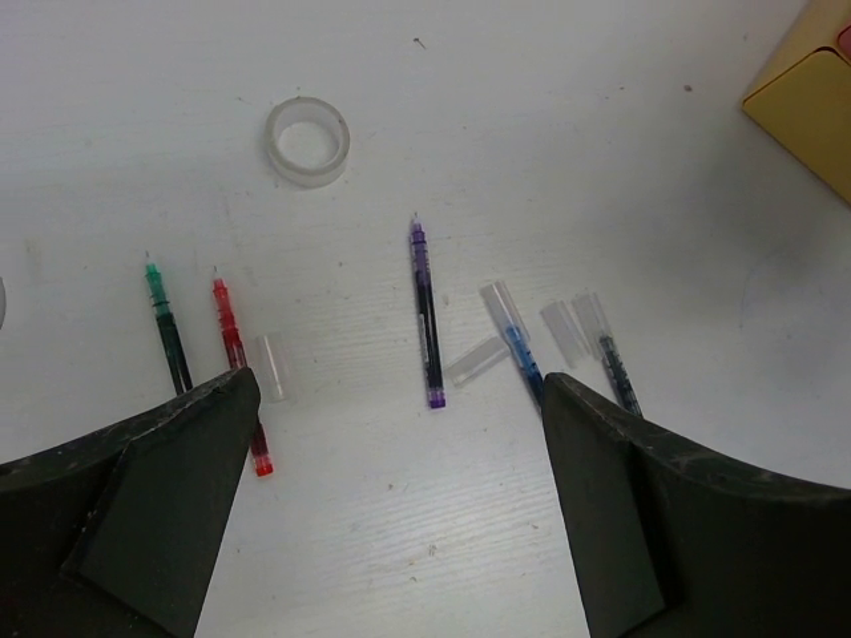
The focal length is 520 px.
remaining end effector advance to the red pen at pixel 234,351?
Around 0.094 m.
Relative to my fingertips, how far to the side is the purple pen at pixel 427,318?
0.012 m to the right.
Is the gripper to the left of the green pen at pixel 173,346 in the image? (Y/N)
N.
For alignment with the red pen at pixel 234,351, what lateral step should the arm take?
0.099 m to the left.
How much reach is still needed along the approach axis to get level with the blue pen at pixel 497,299?
Around 0.145 m.
Is the blue pen at pixel 497,299 leftward or rightward of the gripper?
Right.
Along the approach direction, how far must the gripper still advance to reach the purple pen at pixel 427,318?
Around 0.126 m.
